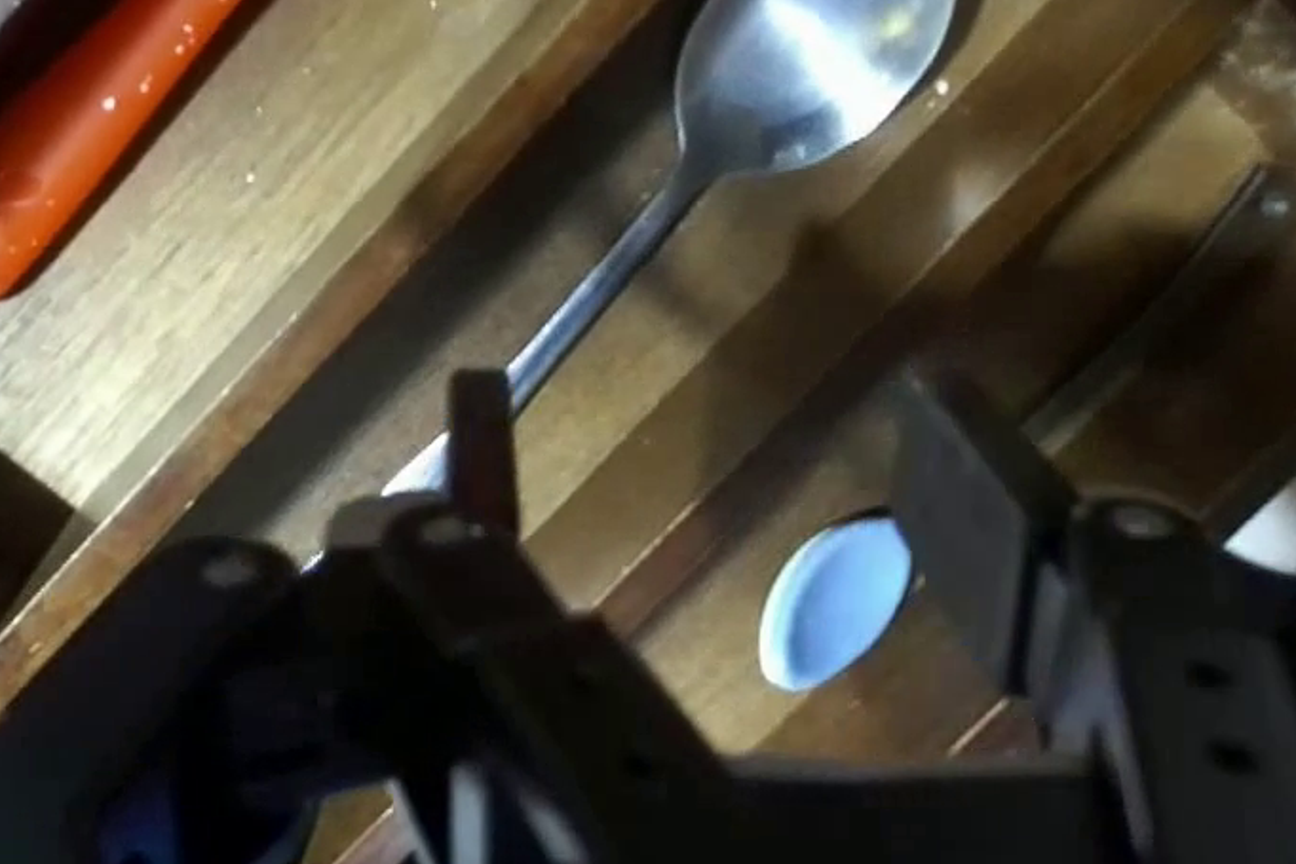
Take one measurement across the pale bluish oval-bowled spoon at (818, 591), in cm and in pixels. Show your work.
Real size ≈ 2.5 cm
Endpoints: (783, 565), (879, 637)
Size in pixels = √((879 - 783)² + (637 - 565)²) = 120 px
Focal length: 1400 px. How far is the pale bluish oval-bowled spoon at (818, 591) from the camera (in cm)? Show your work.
Depth = focal length · real size / size in pixels = 1400 · 2.5 / 120 = 29.2 cm
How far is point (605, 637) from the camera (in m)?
0.10
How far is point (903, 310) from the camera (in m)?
0.24
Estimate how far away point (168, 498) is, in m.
0.23
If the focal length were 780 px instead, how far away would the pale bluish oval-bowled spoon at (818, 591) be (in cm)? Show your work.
Depth = focal length · real size / size in pixels = 780 · 2.5 / 120 = 16.2 cm
